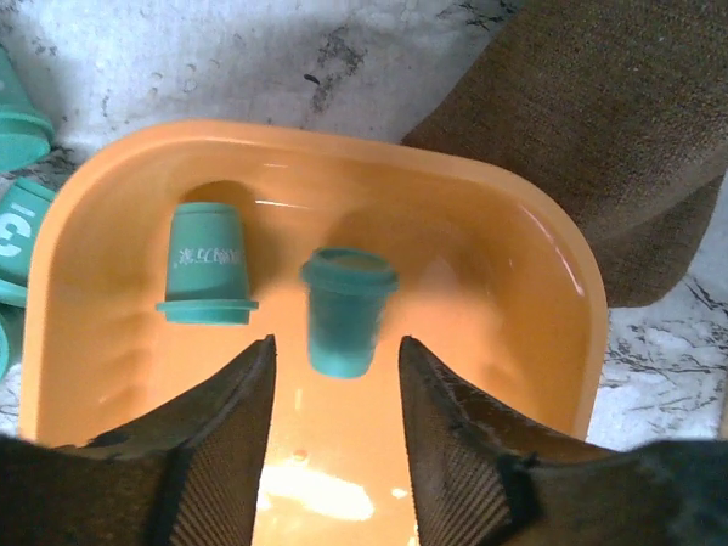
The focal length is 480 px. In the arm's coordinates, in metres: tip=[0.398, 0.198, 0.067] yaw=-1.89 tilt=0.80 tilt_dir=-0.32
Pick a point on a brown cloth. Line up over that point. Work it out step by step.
Brown cloth: at (597, 97)
Going straight down, the gripper lands at: (326, 350)
Gap right in the picture ≈ 0.075 m
Gap up in the picture ≈ 0.072 m
Picture right, in the arm's axes = (cos(yaw), sin(yaw)) = (cos(-1.89), sin(-1.89)) = (-0.314, -0.949)
Picture up, in the arm's axes = (-sin(yaw), cos(yaw)) = (0.949, -0.314)
Move = gap right × picture right + gap up × picture up = 0.075 × (-0.314, -0.949) + 0.072 × (0.949, -0.314) = (0.045, -0.094) m
Target = tip + move = (0.398, 0.198) + (0.045, -0.094) = (0.443, 0.104) m
Length of the move = √(0.045² + (-0.094)²) = 0.104 m
Lined up to begin with (within 0.02 m)? 0.104 ≥ 0.02, so no
